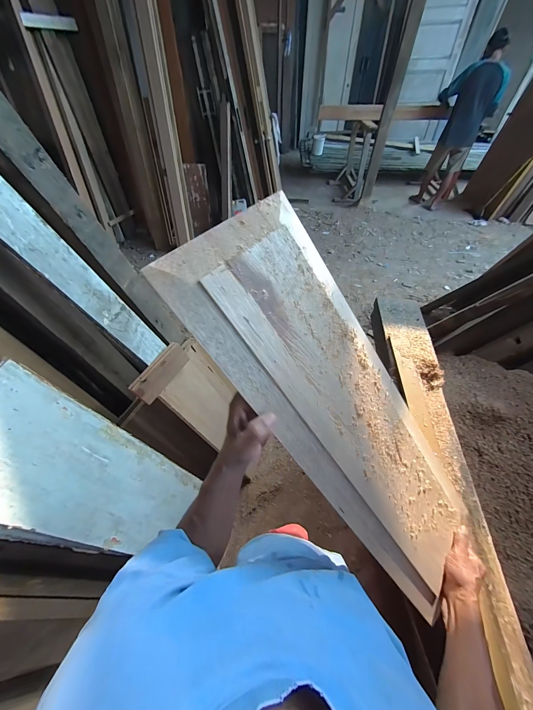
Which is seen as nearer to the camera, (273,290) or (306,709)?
(306,709)

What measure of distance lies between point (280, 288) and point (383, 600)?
54.63 inches

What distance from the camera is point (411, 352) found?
97.2 centimetres

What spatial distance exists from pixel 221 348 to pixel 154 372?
597 millimetres

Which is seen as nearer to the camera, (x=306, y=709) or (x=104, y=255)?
(x=306, y=709)

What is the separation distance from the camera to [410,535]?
1.516 ft

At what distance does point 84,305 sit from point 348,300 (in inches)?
80.84

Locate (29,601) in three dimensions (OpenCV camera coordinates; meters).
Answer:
(-0.545, 0.567, 0.584)

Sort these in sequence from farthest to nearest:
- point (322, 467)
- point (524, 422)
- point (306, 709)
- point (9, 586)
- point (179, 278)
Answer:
point (524, 422) → point (9, 586) → point (322, 467) → point (179, 278) → point (306, 709)

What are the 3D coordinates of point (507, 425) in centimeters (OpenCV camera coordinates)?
(95.8, 28.1, 101.2)

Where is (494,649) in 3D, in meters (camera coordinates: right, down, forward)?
(0.489, 0.632, 0.546)

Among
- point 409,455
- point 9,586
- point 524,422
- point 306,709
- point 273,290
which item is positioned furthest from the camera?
point 524,422

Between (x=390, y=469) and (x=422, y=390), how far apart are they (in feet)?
1.89

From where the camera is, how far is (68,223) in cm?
65.1

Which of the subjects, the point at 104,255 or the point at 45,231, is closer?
the point at 45,231

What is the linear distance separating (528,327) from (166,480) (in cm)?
161.3

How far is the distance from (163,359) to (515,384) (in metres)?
1.42

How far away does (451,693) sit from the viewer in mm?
364

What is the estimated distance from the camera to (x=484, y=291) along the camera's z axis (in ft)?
5.59

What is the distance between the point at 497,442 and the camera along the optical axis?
1012 mm

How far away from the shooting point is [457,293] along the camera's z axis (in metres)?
1.95

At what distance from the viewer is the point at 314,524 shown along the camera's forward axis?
1.22 metres

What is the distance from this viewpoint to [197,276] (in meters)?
0.30
